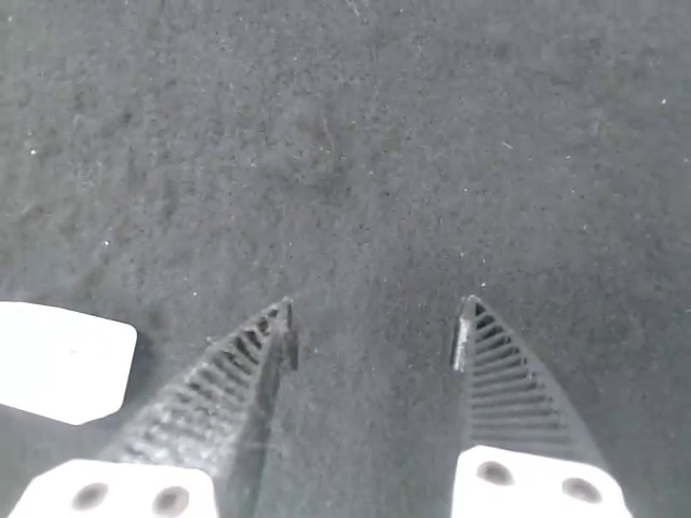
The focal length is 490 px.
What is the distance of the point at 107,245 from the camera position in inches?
6.85

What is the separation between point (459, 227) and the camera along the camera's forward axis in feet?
0.53

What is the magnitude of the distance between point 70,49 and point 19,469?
0.15 meters

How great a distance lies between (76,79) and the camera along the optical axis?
18.6cm

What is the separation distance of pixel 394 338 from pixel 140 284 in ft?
0.29

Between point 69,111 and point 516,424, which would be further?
point 69,111

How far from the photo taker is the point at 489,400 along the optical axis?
0.310 feet

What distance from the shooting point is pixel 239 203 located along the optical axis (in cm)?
17.1

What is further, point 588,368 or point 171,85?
point 171,85

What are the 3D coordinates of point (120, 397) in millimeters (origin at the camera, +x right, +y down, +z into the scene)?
(-69, 46, 156)

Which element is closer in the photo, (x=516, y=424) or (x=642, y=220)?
(x=516, y=424)

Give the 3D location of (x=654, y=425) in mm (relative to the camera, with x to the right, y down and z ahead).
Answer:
(93, 51, 144)

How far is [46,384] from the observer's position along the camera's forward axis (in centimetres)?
15.3

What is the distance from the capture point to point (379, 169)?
167mm

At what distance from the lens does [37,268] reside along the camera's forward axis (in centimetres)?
17.6

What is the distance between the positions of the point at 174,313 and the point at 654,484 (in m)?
0.16

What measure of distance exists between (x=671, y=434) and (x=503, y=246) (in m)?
0.07

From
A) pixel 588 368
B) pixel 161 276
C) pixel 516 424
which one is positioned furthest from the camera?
pixel 161 276

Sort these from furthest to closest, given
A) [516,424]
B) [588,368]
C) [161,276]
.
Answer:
[161,276], [588,368], [516,424]

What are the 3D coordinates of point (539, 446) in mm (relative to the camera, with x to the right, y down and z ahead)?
(34, 33, 84)

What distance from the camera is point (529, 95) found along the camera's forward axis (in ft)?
0.54

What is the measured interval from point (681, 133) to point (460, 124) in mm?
70

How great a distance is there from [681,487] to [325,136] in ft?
0.50
